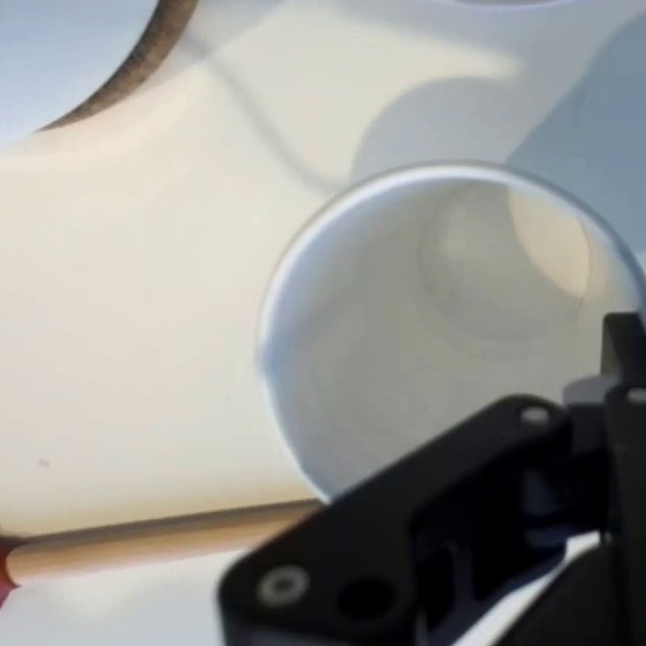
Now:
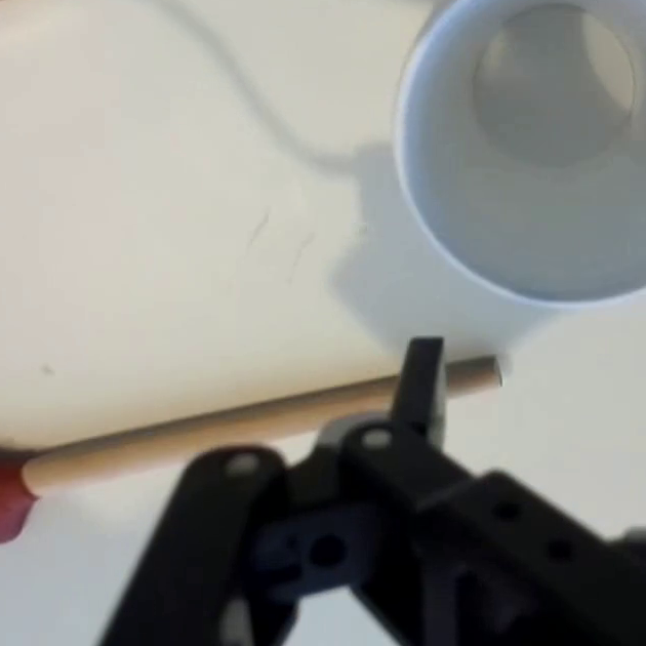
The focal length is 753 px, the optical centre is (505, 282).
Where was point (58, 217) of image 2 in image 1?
[75, 324]
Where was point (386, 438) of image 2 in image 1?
on the gripper
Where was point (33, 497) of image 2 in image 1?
[13, 585]
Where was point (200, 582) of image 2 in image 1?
on the gripper
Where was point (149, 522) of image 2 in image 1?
[122, 613]
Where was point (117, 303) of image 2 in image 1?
[119, 405]
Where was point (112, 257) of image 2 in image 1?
[120, 364]
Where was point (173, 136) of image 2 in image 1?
[192, 261]
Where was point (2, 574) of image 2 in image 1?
out of view
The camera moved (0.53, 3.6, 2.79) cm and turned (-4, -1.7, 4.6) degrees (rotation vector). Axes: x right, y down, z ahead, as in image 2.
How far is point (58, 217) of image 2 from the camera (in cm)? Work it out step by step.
In image 1: (75, 324)
Lens distortion: small
With the camera's turn undone = (75, 324) rotated by (4, 1.7, -4.6) degrees = (108, 304)
Disparity in y = 304 - 217 = 87 px
Pixels from centre = 304 - 282 = 22 px
Depth = (focal length * move down - pixels from centre * move ahead) / disparity = (753 * 3.6 - 22 * 2.79) / 87 = (2710.8 - 61.38) / 87 = 2649.42 / 87 = 30.5 cm
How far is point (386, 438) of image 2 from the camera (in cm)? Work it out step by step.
In image 1: it moves with the camera, so can't triangulate
Depth ~ 11.5 cm
